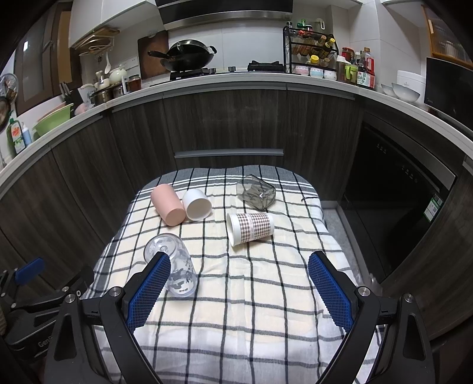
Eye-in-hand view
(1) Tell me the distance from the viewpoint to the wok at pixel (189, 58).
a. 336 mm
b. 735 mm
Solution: b
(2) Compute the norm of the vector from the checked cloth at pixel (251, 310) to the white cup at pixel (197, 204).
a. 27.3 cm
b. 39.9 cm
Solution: a
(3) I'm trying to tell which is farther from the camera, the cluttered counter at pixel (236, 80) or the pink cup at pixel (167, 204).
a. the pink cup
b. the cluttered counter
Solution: b
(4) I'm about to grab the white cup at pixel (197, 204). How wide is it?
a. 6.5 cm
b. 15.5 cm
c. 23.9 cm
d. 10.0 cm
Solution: a
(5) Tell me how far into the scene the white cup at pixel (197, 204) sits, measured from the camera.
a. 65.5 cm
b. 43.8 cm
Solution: b
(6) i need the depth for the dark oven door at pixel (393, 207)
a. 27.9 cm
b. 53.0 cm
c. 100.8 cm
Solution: b
